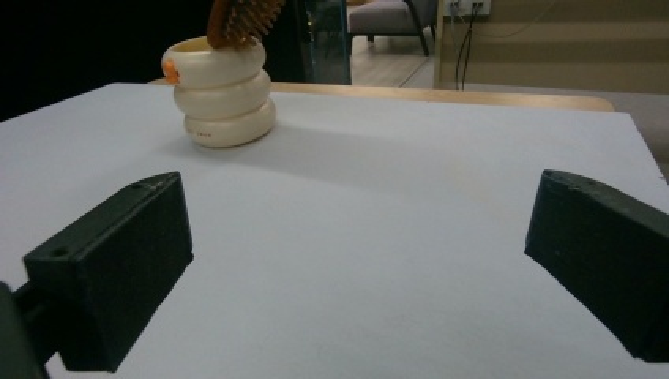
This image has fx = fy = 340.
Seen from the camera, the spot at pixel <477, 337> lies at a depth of 166 millimeters.
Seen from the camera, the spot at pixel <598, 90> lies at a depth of 1276 millimeters.
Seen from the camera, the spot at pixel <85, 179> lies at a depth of 341 millimeters.
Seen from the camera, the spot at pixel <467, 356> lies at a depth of 158 millimeters.
